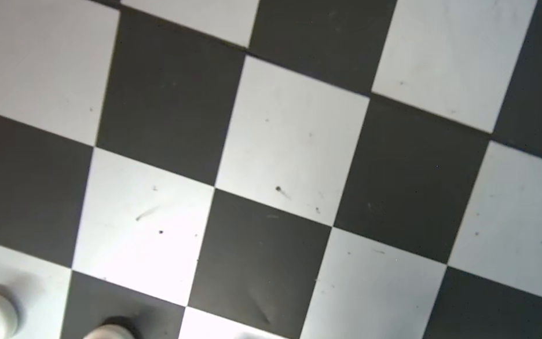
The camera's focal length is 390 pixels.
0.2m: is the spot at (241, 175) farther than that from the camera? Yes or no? No.
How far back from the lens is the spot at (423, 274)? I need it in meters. ~0.107m.
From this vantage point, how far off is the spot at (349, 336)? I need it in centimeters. ~11.2cm.
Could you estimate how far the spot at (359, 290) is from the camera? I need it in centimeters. ~11.1cm.
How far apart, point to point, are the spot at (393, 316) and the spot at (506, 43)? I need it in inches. ~3.1in.
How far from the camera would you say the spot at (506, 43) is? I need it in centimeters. ~10.0cm.
